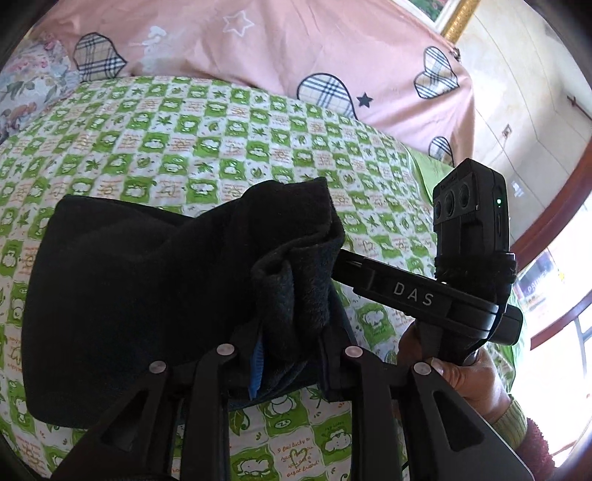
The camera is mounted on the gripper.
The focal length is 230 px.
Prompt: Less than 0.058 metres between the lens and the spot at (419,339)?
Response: no

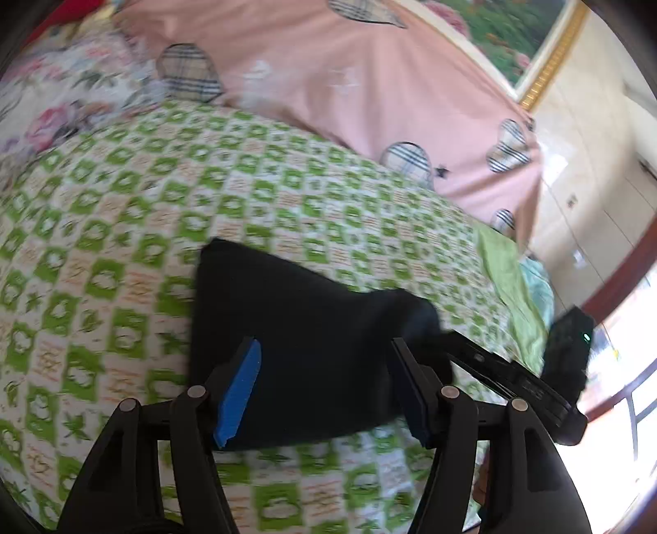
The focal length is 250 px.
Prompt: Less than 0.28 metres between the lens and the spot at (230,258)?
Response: yes

